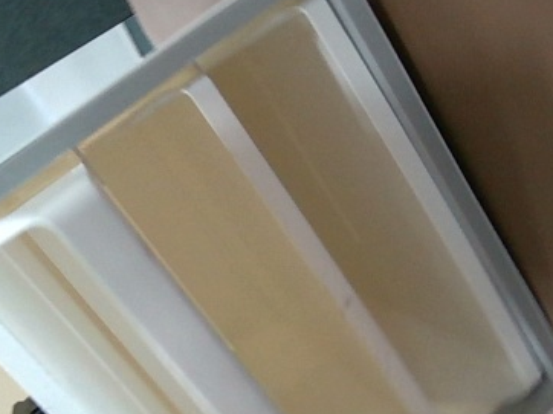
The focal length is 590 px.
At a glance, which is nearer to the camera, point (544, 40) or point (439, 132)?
point (544, 40)

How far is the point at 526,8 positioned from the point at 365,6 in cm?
8.4

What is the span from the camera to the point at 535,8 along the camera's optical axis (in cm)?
20.8

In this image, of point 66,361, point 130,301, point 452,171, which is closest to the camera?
point 130,301

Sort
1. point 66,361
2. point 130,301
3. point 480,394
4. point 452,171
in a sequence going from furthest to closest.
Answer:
point 480,394 > point 452,171 > point 66,361 > point 130,301

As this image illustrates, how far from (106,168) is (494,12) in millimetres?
175

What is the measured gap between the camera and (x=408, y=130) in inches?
11.58

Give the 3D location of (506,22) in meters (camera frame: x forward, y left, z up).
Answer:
(0.224, -0.086, 0.069)

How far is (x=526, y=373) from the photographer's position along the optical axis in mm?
337

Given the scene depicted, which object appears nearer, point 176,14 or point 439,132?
point 439,132

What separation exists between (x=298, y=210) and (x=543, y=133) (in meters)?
0.109

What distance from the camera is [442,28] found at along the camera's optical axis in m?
0.256

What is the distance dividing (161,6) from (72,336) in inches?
15.80

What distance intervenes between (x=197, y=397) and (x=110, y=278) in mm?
49

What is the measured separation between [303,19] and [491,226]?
14.3 cm

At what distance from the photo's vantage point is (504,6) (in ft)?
0.721

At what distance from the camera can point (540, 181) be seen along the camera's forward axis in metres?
0.262

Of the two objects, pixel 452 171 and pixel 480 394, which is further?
pixel 480 394

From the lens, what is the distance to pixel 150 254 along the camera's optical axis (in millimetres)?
178

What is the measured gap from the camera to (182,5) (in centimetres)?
53.1

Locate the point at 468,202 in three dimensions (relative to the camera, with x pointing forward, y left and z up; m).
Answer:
(0.303, -0.098, 0.002)

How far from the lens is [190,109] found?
10.60 inches

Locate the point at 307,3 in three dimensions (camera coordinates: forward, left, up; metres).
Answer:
(0.275, -0.014, 0.093)
